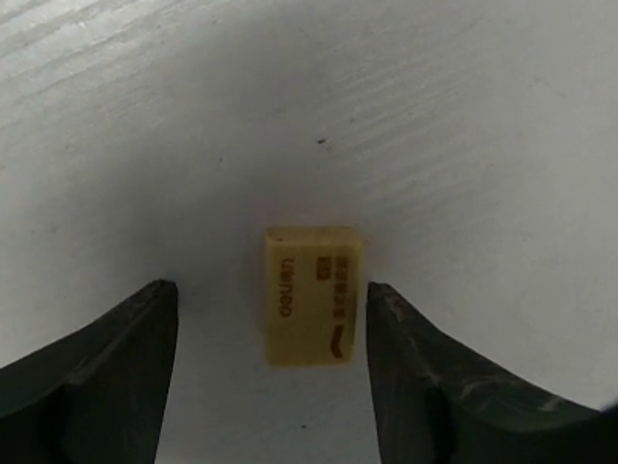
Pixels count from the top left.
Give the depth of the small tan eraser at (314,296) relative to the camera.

14.3 centimetres.

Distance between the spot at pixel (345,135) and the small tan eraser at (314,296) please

3.8 centimetres.

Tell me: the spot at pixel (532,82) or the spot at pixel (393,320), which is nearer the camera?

The spot at pixel (393,320).

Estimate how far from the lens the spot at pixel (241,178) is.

14.3 centimetres.

